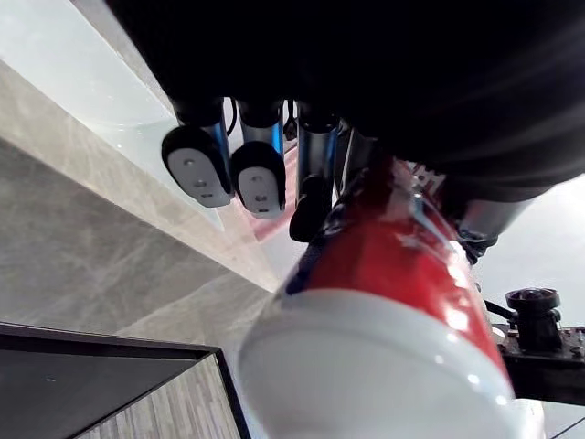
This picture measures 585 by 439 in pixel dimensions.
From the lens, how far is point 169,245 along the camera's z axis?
0.222 metres

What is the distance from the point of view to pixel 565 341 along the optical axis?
0.356 ft

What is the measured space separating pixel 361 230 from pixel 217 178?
0.193 ft

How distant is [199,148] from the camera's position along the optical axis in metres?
0.088

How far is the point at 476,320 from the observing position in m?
0.061

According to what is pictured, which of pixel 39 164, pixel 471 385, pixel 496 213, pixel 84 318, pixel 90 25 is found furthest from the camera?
pixel 90 25

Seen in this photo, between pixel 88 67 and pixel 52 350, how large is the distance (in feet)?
1.273

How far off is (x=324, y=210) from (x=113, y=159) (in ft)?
0.528

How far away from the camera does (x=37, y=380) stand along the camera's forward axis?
26.8 centimetres

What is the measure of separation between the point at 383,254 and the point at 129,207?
17.8cm

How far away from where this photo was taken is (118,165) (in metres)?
0.189

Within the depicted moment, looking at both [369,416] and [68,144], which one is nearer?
[369,416]

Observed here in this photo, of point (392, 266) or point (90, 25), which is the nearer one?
point (392, 266)

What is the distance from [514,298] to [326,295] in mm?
93

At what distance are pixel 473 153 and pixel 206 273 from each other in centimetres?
26.1

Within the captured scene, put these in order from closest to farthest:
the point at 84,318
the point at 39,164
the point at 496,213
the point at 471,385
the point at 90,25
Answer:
the point at 471,385 → the point at 496,213 → the point at 39,164 → the point at 84,318 → the point at 90,25

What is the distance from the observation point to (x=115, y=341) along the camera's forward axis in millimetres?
286

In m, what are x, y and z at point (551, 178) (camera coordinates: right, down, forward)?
(0.056, -0.011, 0.061)

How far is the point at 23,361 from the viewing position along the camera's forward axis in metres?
0.236

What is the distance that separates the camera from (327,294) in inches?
2.48

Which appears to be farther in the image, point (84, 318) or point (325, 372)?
point (84, 318)

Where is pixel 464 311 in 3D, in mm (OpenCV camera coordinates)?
(37, 18, 61)

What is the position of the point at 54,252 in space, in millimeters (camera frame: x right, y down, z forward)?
(-156, 15, 174)
